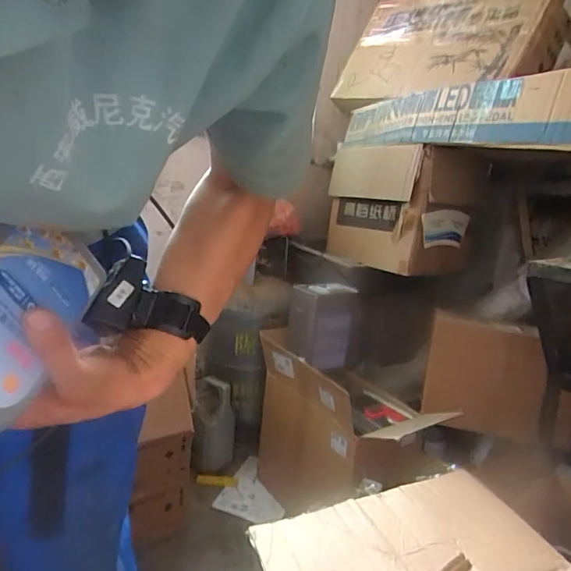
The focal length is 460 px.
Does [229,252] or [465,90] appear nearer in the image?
[229,252]

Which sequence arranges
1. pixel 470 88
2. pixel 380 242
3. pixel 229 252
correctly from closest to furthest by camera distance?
pixel 229 252
pixel 470 88
pixel 380 242

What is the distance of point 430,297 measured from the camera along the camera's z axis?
166.3 cm

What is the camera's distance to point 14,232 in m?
0.313

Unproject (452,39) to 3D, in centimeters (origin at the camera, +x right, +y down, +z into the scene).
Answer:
(46.1, -67.9, 125.6)

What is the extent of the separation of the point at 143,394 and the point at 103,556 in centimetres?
24.1

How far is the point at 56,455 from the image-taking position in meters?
0.465

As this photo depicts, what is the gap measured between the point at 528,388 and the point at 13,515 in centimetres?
112.7

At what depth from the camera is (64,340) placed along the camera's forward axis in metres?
0.315

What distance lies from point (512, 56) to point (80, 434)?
1223 mm

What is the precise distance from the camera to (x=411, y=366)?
57.03 inches

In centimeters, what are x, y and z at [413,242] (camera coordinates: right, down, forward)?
(34.0, -11.6, 121.6)

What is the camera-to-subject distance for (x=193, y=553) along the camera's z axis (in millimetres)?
1050

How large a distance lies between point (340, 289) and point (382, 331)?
398 millimetres

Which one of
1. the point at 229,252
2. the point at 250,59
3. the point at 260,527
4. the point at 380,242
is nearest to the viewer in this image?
the point at 250,59

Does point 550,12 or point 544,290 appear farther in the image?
point 550,12

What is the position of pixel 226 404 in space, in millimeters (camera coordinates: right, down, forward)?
(-170, 343, 1314)

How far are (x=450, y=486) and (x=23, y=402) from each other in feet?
1.956

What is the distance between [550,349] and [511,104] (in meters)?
0.534

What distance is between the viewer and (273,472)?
1.206 meters

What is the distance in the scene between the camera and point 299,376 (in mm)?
1094

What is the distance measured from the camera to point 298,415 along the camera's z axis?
1147 millimetres

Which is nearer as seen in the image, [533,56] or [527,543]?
[527,543]
